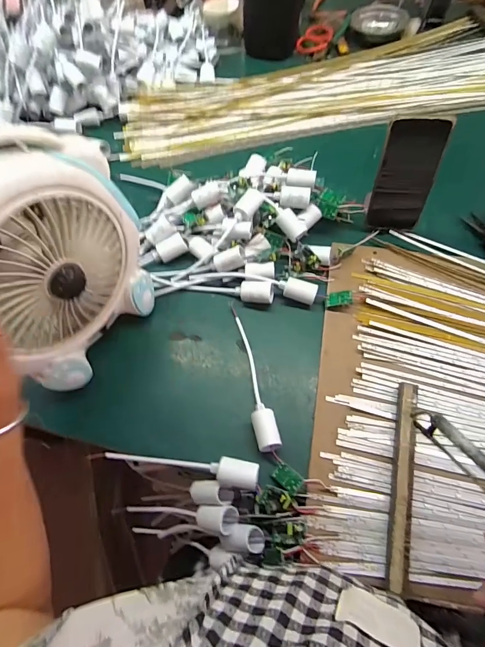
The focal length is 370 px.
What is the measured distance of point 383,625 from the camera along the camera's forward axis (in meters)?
0.268

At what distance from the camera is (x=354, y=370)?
0.474 m

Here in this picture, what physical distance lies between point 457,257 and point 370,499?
1.193 ft

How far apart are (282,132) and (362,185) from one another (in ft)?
0.647

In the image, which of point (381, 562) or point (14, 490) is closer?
point (14, 490)

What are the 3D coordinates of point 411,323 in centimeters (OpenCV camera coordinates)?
(22.7, 0.0, 50.0)

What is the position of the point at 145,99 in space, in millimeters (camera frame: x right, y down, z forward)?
(-195, -448, 743)

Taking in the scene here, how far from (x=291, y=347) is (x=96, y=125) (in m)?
0.621

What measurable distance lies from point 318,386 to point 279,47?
778 mm

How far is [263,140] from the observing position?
2.342 ft

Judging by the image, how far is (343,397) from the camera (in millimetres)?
460

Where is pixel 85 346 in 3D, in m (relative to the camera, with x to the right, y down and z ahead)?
(-0.201, 0.029, 0.478)

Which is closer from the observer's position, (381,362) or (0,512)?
(0,512)

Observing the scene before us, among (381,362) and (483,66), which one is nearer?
(381,362)

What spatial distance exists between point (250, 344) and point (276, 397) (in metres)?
0.083

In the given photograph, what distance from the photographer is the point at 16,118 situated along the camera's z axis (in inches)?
28.87

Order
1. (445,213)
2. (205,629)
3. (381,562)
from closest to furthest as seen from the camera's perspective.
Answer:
(205,629) → (381,562) → (445,213)

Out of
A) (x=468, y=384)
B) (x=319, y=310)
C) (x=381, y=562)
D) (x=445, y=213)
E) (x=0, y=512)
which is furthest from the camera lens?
(x=445, y=213)

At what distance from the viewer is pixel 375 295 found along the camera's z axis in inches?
20.16

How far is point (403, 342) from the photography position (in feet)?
1.610

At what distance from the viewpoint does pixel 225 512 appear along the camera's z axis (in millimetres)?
405

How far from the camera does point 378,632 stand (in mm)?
262

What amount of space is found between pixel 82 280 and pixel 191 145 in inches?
17.09
